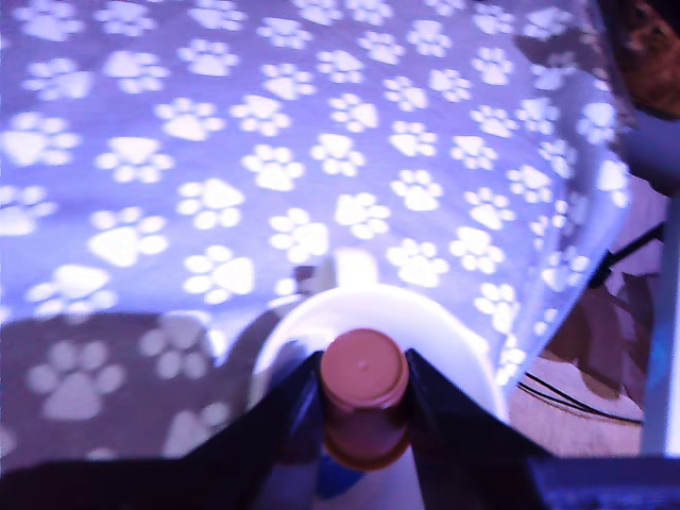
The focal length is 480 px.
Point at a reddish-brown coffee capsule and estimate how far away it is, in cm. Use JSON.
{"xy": [364, 367], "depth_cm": 10.6}
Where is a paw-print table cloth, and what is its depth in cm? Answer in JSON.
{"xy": [199, 146], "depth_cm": 26.5}
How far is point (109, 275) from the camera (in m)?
0.217
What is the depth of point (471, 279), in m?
0.276
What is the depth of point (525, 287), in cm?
29.0
